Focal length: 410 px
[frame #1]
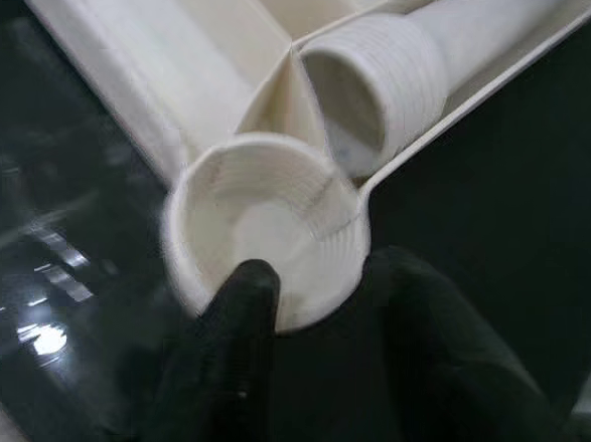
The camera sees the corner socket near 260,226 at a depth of 0.147 m.
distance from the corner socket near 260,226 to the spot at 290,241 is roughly 0.012 m
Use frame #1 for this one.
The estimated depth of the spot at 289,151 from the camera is 0.133 m.
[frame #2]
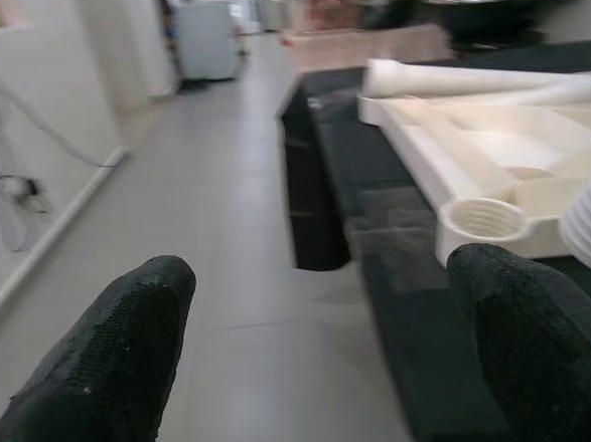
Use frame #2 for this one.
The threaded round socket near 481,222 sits 0.282 m from the camera.
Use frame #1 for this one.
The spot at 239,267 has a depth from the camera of 0.108 m.
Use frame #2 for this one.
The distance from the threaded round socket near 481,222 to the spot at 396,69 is 0.295 m.
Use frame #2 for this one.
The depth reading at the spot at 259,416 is 0.944 m.
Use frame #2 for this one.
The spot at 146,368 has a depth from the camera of 0.073 m.
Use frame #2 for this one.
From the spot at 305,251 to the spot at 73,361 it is 1.070 m.
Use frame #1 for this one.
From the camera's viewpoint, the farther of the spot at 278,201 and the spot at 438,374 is the spot at 278,201.
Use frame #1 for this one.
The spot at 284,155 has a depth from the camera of 0.134 m.
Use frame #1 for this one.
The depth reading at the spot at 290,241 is 0.145 m.
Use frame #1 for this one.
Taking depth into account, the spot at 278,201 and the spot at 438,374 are 0.095 m apart.
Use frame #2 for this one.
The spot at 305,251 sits 1.128 m from the camera.
